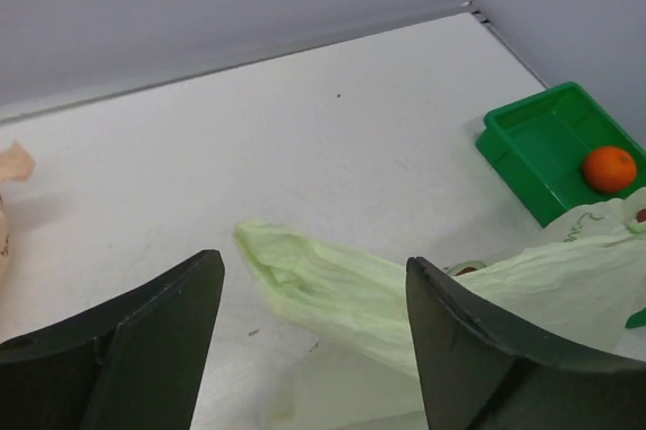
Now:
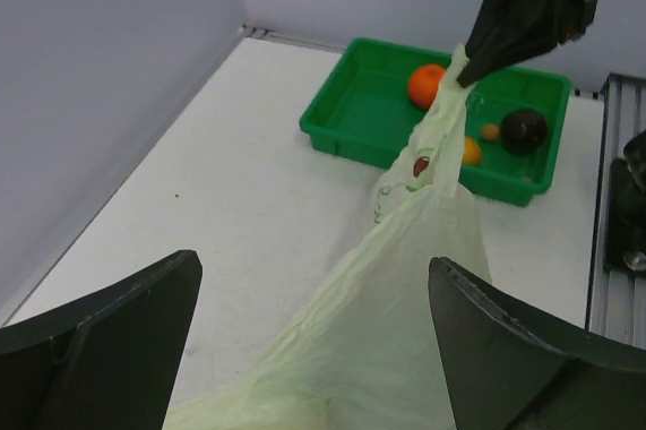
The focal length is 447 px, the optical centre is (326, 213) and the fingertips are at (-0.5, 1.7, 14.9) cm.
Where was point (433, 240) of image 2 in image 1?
[622, 296]
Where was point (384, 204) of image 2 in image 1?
[588, 226]
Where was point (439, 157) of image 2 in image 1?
out of view
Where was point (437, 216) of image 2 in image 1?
[639, 278]
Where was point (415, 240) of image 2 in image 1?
[613, 283]
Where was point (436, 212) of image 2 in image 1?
[642, 272]
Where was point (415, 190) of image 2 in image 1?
[633, 233]
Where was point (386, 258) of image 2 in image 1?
[576, 280]
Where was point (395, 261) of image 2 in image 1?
[584, 288]
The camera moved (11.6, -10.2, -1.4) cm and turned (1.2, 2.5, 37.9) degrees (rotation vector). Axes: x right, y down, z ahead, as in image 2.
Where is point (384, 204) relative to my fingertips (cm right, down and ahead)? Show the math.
Match in image 1: (588, 226)
Lens distortion: small
Corrected for the turn = (588, 226) rotated by (-1.2, -2.5, -37.9) degrees = (520, 81)
Disparity in x = 520 − 384 = 136 px
Pixels from centre = 520 − 326 = 194 px
Depth = (focal length × move right − pixels from centre × move ahead) / disparity = (447 × 11.6 − 194 × (-1.4)) / 136 = (5185.2 − (-271.6)) / 136 = 5456.8 / 136 = 40.1 cm
Right of the camera = (x − centre x) × depth / focal length = (384 − 326) × 40.1 / 447 = 5.2 cm
Down from the camera = (y − centre y) × depth / focal length = (204 − 213) × 40.1 / 447 = -0.8 cm
From the fingertips = (right, down, depth) − fingertips = (5.2, -0.8, 40.1) − (-0.5, 1.7, 14.9) = (5.7, -2.5, 25.2) cm
If I closed now, would that point be between the fingertips? no
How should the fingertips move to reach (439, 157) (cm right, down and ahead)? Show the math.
Match in image 1: out of view, so can't triangulate
Depth ≈ 38.5 cm
Right of the camera = (x − centre x) × depth / focal length = (439 − 326) × 38.5 / 447 = 9.7 cm
Down from the camera = (y − centre y) × depth / focal length = (157 − 213) × 38.5 / 447 = -4.8 cm
From the fingertips = (right, down, depth) − fingertips = (9.7, -4.8, 38.5) − (-0.5, 1.7, 14.9) = (10.2, -6.5, 23.6) cm
If I closed now, would that point be between the fingertips? no
